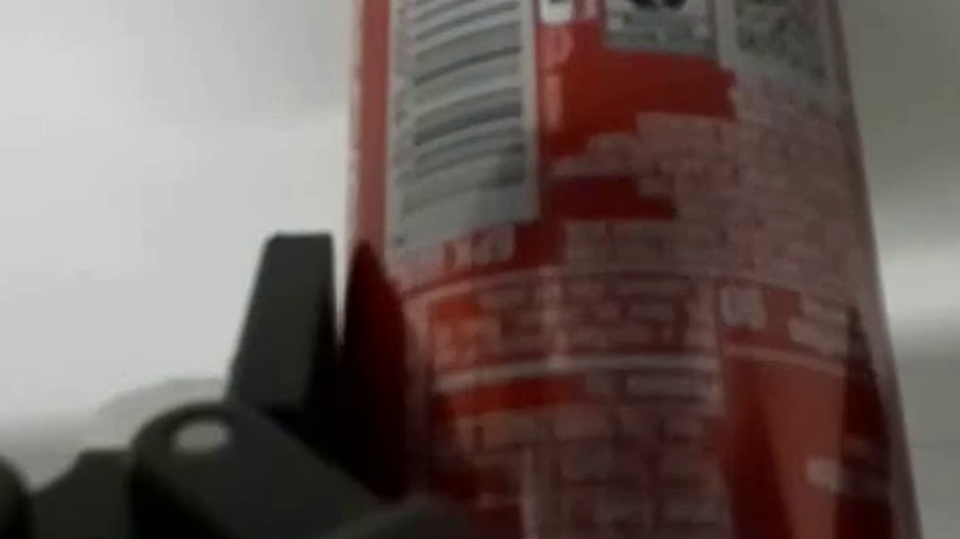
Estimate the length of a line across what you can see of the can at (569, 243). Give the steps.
Physical size: about 5.4 cm
Endpoints: (350, 276), (869, 198)
Size in pixels = sqrt((869 - 350)^2 + (276 - 198)^2) = 525 px
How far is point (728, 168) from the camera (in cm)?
14.1
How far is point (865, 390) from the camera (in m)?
0.141
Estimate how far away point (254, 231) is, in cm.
24.6
